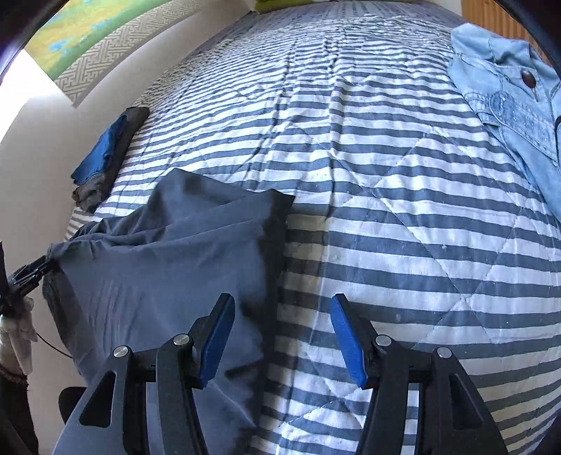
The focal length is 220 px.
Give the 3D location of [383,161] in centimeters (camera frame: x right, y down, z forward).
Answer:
(8.3, -6.4, 15.1)

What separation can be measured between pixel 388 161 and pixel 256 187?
0.115m

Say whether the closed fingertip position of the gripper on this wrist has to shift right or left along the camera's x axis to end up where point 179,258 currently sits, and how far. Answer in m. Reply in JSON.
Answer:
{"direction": "left", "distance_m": 0.076}

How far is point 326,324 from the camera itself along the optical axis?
4.99 inches

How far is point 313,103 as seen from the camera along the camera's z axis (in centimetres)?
19.8

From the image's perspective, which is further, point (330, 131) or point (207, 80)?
point (207, 80)

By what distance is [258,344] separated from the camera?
0.376ft

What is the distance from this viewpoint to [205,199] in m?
0.169

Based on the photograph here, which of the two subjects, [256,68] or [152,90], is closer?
[256,68]

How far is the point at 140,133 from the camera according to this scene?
345 millimetres

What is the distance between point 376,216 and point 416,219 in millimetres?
30

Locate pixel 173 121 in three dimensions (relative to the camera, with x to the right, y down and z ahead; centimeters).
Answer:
(-19.2, -21.4, 30.8)

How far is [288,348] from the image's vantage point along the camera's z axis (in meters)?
0.129

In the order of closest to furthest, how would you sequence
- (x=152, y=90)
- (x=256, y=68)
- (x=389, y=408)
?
(x=389, y=408) < (x=256, y=68) < (x=152, y=90)

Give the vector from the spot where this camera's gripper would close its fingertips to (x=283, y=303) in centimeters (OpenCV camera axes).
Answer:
(0.1, 0.5, 1.2)

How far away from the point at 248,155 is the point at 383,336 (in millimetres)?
195

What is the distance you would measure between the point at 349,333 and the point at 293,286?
2.56 inches

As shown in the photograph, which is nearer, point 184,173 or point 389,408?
point 389,408

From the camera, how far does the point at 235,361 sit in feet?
0.367

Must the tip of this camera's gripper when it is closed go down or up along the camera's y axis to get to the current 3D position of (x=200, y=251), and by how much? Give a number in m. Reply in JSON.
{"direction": "up", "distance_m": 0.030}

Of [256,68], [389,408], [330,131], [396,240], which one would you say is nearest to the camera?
[389,408]

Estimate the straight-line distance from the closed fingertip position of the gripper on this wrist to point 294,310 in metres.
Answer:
0.015

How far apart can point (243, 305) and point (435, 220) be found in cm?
13.9

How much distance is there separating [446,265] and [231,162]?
0.211 m

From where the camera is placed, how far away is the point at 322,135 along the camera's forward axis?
0.180 m

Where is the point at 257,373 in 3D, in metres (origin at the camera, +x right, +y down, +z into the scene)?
(-0.014, 0.079, 0.112)

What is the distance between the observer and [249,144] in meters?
0.211
